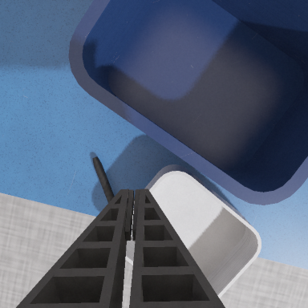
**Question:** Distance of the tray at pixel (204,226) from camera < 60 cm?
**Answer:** Yes

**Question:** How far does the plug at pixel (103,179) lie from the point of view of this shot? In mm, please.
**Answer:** 234

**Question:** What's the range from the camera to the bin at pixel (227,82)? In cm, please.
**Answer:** 23

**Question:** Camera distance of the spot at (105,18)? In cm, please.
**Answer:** 16

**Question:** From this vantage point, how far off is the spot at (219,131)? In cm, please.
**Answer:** 23

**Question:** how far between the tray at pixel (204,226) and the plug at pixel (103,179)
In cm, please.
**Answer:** 9

